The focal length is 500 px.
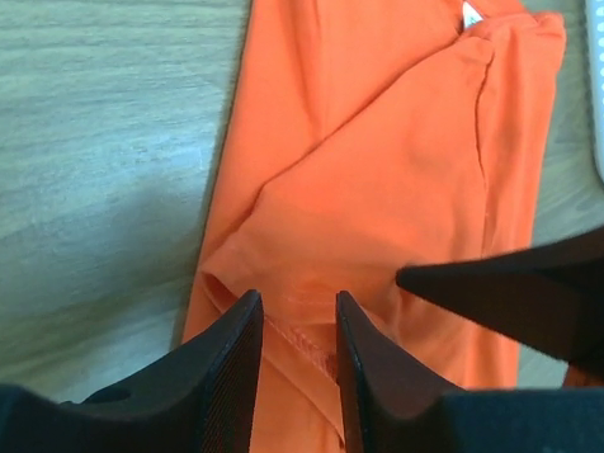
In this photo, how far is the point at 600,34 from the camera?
1.216 ft

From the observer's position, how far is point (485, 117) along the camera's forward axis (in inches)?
10.96

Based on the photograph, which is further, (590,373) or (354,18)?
(354,18)

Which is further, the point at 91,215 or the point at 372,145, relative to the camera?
the point at 372,145

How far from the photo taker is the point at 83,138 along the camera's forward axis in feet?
0.524

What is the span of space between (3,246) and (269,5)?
0.425 ft

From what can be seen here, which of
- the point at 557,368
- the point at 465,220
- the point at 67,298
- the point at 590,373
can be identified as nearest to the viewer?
the point at 67,298

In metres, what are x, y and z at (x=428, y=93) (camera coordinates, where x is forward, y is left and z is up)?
(0.246, -0.063, 0.066)

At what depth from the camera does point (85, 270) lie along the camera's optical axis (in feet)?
0.526

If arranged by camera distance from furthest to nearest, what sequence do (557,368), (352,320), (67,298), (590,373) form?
(557,368)
(590,373)
(67,298)
(352,320)

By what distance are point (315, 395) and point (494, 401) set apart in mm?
176

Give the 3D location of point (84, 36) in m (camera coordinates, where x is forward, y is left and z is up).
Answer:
(0.159, 0.069, 0.060)

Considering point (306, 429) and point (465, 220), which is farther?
point (465, 220)

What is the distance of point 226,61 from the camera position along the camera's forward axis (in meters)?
0.191

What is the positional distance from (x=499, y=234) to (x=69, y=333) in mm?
230

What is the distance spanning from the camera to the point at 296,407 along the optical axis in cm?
19.9

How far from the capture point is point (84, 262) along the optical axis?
160mm

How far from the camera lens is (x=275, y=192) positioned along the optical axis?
0.195 meters

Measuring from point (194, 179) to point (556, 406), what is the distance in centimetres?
16.4

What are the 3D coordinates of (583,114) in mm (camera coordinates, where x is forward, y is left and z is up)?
(393, -227, 90)

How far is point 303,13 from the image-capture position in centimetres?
19.8

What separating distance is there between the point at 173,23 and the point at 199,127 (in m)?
0.037

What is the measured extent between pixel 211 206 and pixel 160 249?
0.96 inches
